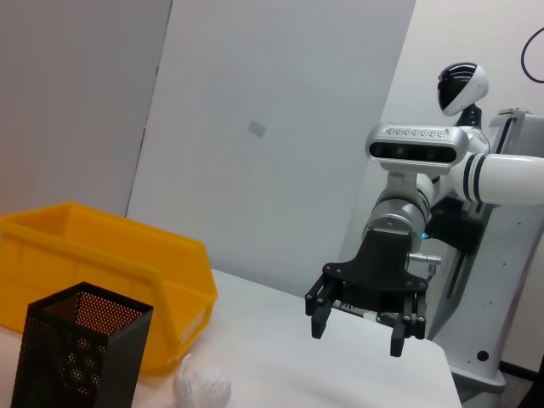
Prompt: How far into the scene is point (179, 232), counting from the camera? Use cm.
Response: 96.6 centimeters

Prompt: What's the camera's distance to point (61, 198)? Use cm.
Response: 74.5 centimeters

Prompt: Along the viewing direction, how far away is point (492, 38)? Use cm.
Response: 229.2 centimeters

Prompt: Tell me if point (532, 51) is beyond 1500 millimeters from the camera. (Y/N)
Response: Y

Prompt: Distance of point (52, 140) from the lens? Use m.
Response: 0.683 meters

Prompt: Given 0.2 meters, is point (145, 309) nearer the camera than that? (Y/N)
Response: N

